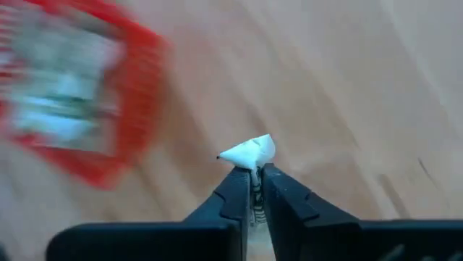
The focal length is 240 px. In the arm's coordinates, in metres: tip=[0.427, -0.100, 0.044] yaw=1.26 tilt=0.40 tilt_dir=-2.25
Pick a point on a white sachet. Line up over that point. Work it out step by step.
White sachet: at (249, 151)
Spot straight below the gripper: (278, 145)
Error right in the image ≈ -0.003 m
Error up in the image ≈ 0.010 m (as if seen from straight overhead; perspective puts the point's pixel below the landing spot)
Image right, in the arm's axes = (cos(yaw), sin(yaw)) = (cos(1.26), sin(1.26)) = (0.306, 0.952)
Image up, in the arm's axes = (-sin(yaw), cos(yaw)) = (-0.952, 0.306)
Move = error right × image right + error up × image up = -0.003 × (0.306, 0.952) + 0.010 × (-0.952, 0.306) = (-0.010, 0.000) m
Goal = tip + move = (0.427, -0.100) + (-0.010, 0.000) = (0.417, -0.100) m
Distance to move = √((-0.010)² + 0.000²) = 0.010 m
Already lined up (within 0.02 m)? 0.010 < 0.02, so yes
